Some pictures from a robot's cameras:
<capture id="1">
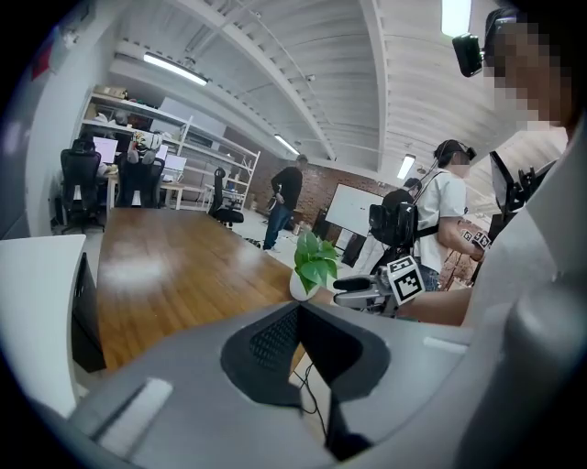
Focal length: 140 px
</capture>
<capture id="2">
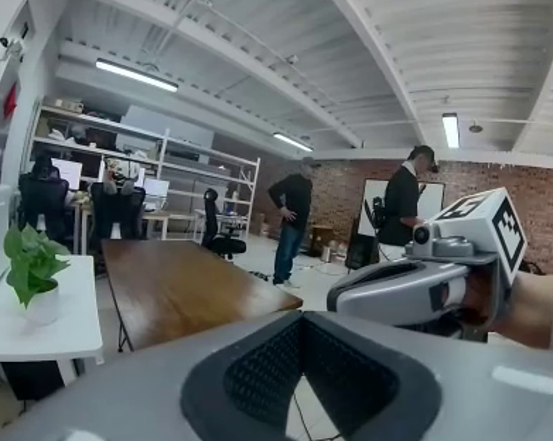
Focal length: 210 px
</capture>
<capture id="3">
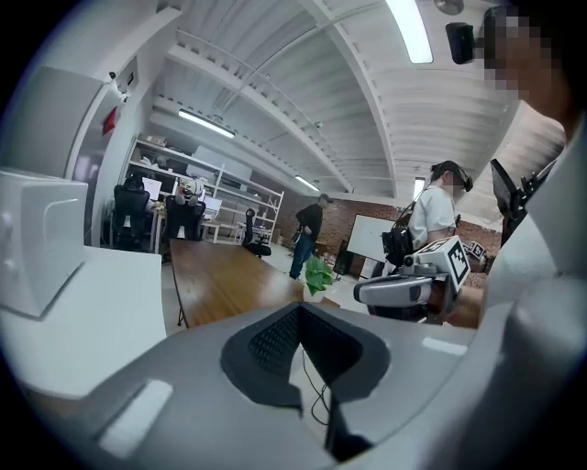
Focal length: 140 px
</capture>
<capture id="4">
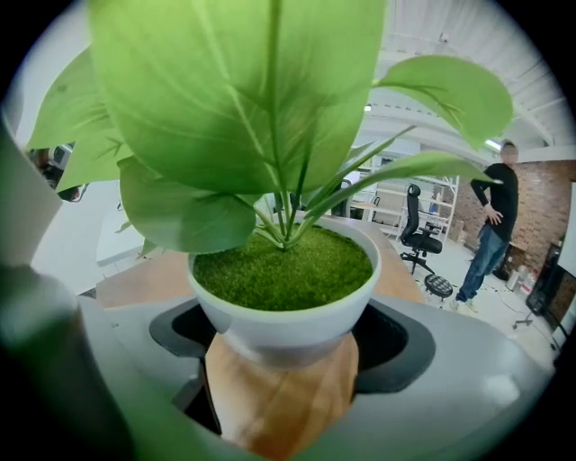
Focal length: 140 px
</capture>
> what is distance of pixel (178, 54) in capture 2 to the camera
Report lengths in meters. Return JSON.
{"answer_m": 2.44}
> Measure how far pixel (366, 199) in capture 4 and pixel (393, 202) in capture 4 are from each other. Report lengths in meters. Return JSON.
{"answer_m": 2.52}
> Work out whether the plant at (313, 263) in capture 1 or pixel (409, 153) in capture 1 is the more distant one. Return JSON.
{"answer": "pixel (409, 153) in capture 1"}
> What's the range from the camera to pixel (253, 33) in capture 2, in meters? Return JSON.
{"answer_m": 1.92}
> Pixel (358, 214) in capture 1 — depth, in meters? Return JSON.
{"answer_m": 2.71}
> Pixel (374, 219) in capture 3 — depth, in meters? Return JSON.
{"answer_m": 2.77}
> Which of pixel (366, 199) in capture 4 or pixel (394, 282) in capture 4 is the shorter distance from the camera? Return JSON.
{"answer": "pixel (394, 282) in capture 4"}
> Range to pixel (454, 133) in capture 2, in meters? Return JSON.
{"answer_m": 2.23}
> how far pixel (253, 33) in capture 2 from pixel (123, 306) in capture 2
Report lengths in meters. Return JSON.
{"answer_m": 2.70}
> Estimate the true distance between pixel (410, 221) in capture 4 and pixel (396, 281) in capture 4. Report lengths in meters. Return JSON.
{"answer_m": 1.89}
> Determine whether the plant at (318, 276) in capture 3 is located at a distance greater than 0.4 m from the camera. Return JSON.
{"answer": true}
